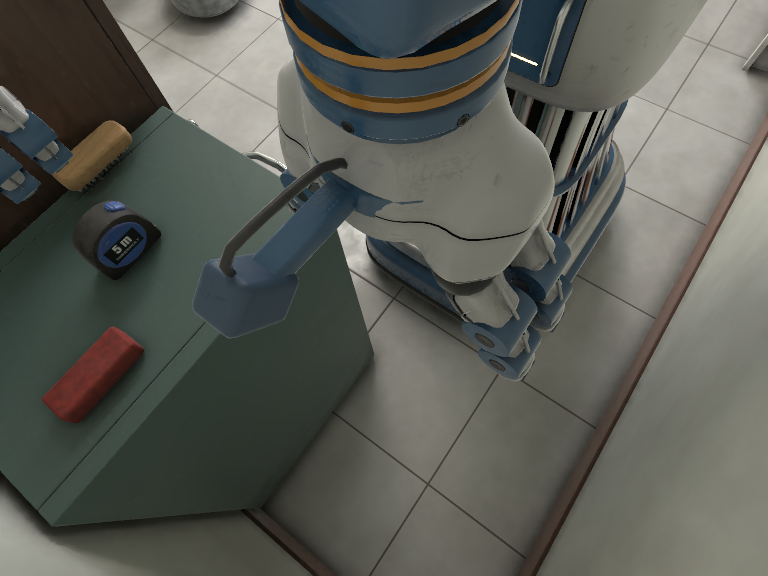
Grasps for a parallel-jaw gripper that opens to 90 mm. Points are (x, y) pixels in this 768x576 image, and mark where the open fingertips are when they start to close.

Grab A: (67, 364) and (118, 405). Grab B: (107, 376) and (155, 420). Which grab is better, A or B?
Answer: A

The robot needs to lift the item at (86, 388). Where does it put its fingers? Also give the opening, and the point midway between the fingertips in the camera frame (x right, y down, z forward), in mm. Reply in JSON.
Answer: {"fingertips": [[81, 350], [127, 394]], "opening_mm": 74, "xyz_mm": [-275, 83, 466]}

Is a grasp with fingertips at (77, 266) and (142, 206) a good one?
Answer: Yes

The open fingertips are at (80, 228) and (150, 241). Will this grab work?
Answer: Yes

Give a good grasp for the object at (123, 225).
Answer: [[94, 272], [135, 207]]

